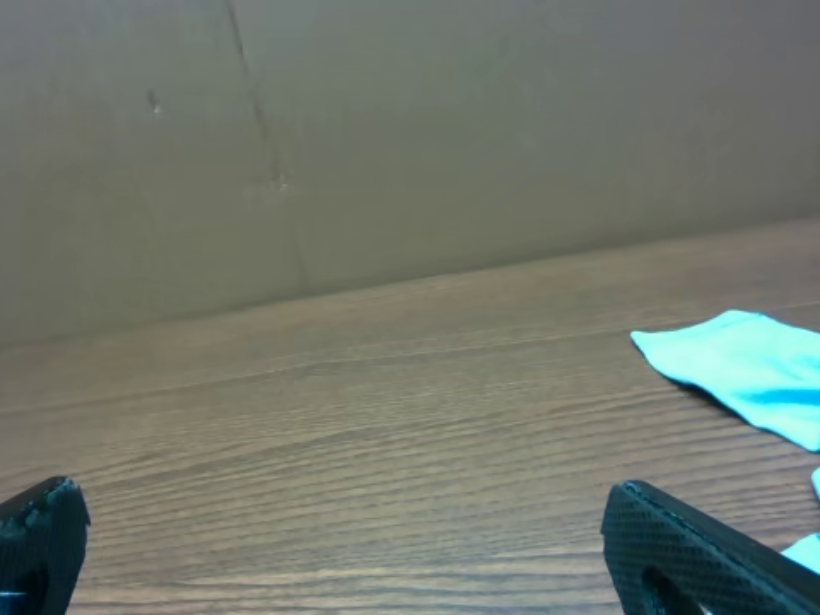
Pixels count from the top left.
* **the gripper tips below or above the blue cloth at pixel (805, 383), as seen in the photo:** below
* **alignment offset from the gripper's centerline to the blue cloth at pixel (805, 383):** 28.3 centimeters right, then 11.3 centimeters down
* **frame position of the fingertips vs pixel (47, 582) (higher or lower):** higher
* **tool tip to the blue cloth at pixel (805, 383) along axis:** 21.7 centimeters
